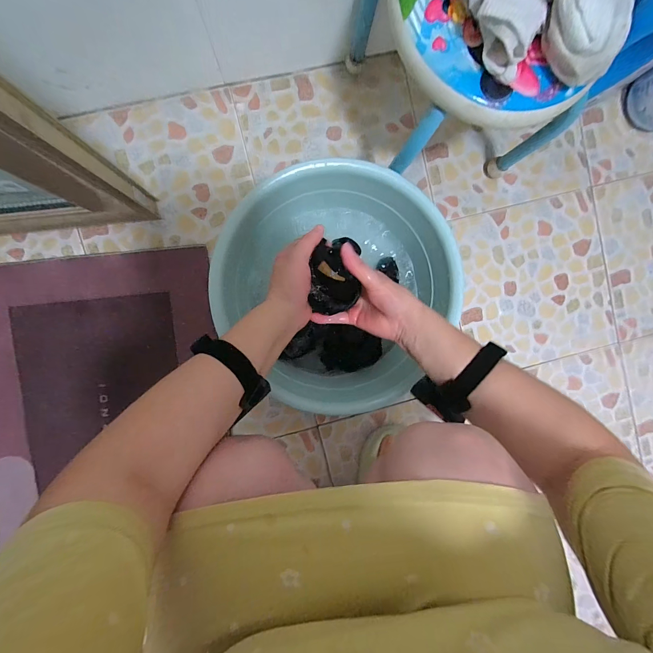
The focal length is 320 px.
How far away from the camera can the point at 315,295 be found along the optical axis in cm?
39.8

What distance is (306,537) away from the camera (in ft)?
0.730

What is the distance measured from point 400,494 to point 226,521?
0.430 feet

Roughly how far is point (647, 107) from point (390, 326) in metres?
0.658

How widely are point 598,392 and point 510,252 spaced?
329 millimetres

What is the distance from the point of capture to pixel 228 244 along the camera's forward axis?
43.7cm

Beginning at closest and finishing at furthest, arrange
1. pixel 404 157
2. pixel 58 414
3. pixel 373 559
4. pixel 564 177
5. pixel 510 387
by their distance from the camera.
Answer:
pixel 373 559
pixel 510 387
pixel 404 157
pixel 58 414
pixel 564 177

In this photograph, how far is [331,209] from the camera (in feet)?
1.768

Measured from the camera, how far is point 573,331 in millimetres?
633

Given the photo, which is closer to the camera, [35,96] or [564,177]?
[35,96]

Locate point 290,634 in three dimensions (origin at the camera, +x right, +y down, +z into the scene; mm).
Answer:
(-22, 186, 195)

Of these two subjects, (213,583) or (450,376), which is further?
(450,376)

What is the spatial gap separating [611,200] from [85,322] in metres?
0.991

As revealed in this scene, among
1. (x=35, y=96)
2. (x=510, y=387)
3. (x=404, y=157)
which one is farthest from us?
(x=35, y=96)

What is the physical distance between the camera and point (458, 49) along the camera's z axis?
1.071ft

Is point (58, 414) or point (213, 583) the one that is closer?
point (213, 583)

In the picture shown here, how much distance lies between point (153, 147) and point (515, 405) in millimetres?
651

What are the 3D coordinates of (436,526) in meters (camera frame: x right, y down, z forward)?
(0.067, 0.122, 0.198)

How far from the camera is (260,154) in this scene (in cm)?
56.0

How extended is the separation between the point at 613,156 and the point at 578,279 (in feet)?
0.796

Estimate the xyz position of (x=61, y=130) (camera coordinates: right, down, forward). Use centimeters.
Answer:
(-26.2, -19.4, 32.1)

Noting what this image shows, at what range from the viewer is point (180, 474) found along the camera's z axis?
252 mm

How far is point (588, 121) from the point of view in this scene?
24.48 inches
